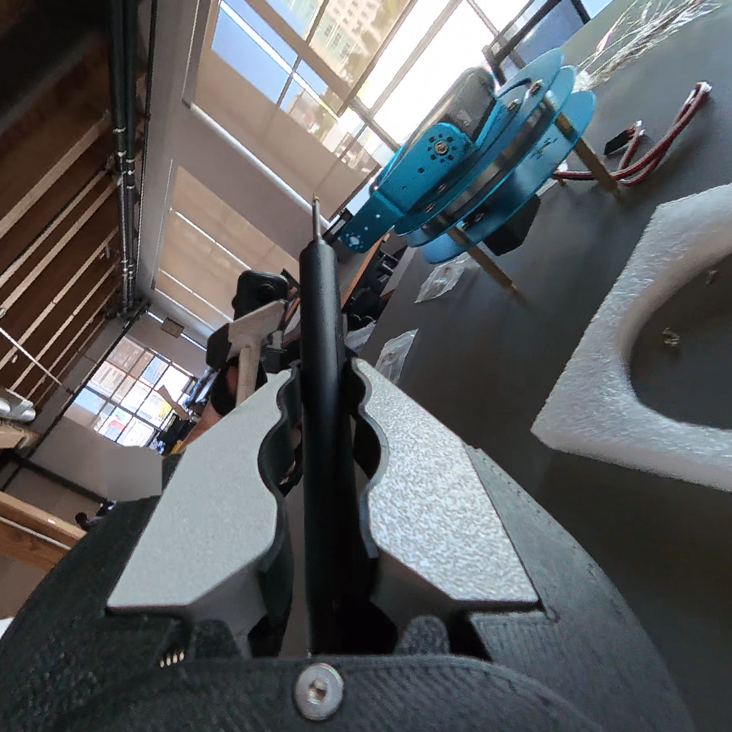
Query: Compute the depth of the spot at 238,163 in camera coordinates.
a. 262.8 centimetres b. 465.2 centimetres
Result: b.
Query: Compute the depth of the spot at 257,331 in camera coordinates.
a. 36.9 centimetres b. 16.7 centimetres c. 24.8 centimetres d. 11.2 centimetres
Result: c.
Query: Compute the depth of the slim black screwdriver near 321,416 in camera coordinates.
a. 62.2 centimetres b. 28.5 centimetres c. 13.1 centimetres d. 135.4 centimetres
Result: c.
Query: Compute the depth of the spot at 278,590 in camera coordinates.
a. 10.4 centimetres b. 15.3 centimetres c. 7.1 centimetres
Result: c.
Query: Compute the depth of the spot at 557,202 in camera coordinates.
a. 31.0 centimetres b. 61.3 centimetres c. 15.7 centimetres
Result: a.
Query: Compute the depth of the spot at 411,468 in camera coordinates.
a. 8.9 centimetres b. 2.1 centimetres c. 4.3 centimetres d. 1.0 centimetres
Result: a.
